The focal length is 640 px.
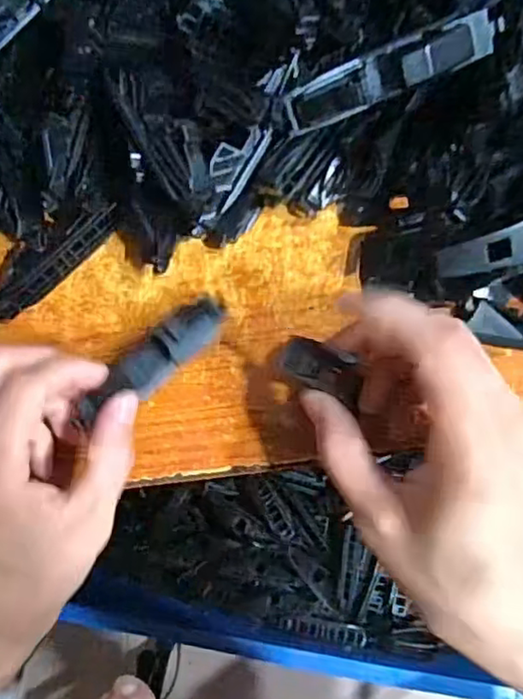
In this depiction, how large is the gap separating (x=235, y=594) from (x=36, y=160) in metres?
0.468

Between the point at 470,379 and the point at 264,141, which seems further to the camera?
the point at 264,141

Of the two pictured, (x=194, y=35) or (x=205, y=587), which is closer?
(x=194, y=35)

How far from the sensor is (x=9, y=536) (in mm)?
211

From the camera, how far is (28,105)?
0.867ft

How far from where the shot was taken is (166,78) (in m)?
0.255

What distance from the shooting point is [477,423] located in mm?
208

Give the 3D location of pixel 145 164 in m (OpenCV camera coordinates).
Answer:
(-0.048, -0.075, 0.260)

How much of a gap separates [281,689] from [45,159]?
2.486 ft

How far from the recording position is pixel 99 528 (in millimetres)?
236

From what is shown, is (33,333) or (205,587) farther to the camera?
(205,587)

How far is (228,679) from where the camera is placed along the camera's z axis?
0.832 m

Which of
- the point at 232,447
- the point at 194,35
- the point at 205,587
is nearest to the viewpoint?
the point at 194,35

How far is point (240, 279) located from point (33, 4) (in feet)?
0.478

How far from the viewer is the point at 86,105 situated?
0.269m

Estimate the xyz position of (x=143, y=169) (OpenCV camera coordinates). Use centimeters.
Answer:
(-4.9, -7.3, 26.1)

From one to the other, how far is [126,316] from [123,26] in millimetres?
120

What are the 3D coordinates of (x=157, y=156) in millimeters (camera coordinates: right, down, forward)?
(-43, -77, 257)

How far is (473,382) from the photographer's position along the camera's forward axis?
0.210 metres

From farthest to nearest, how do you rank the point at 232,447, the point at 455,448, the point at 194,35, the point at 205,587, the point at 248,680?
the point at 248,680, the point at 205,587, the point at 232,447, the point at 194,35, the point at 455,448

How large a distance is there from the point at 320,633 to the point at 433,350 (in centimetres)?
45.3

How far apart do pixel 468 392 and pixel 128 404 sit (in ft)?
0.410

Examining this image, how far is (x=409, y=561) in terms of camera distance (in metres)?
0.223
